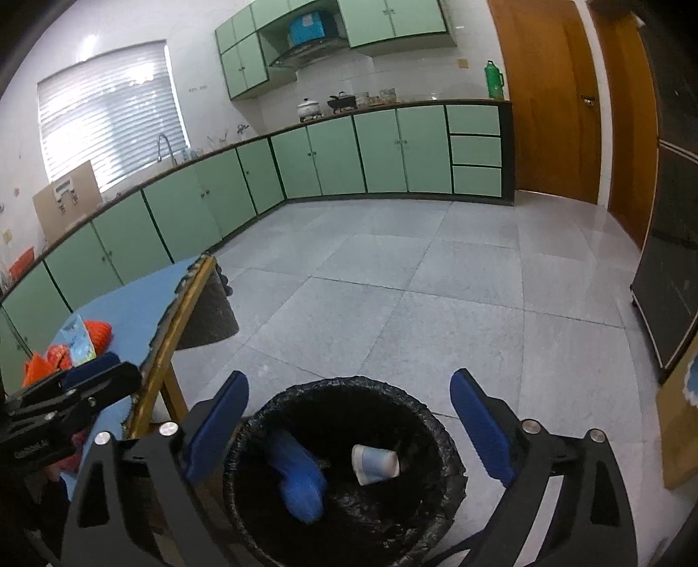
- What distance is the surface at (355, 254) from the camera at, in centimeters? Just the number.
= 140.9
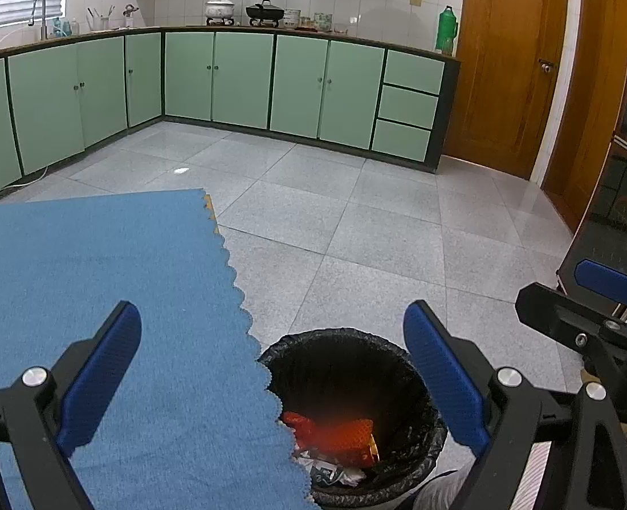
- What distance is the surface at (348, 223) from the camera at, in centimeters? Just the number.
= 158.0
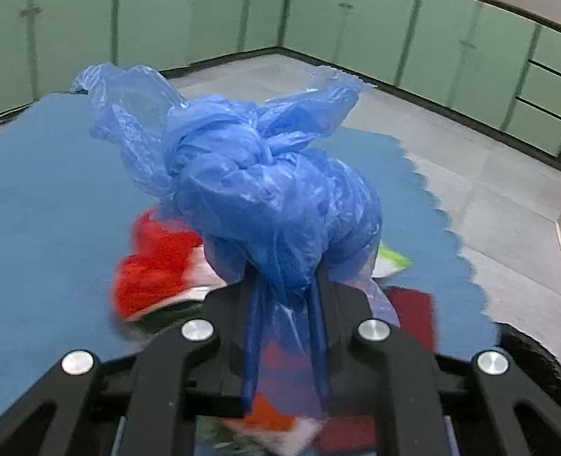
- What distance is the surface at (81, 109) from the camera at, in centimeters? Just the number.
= 49.2
